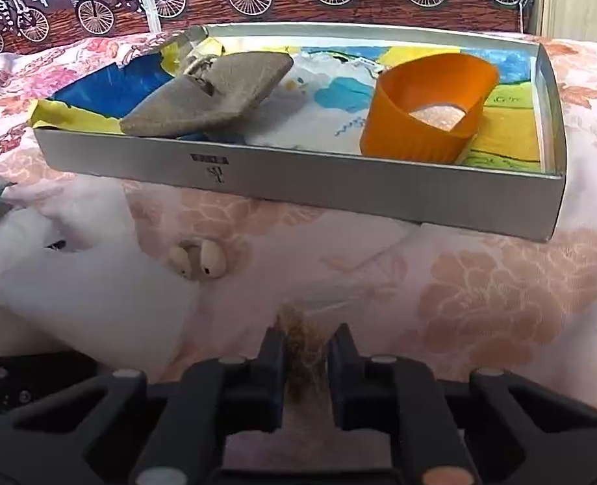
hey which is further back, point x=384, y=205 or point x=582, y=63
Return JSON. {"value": "point x=582, y=63"}
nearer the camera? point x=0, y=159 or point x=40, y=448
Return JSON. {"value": "point x=40, y=448"}
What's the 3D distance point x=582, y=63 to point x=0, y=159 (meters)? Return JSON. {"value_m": 0.575}
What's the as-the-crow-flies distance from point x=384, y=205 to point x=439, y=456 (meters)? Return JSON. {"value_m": 0.190}
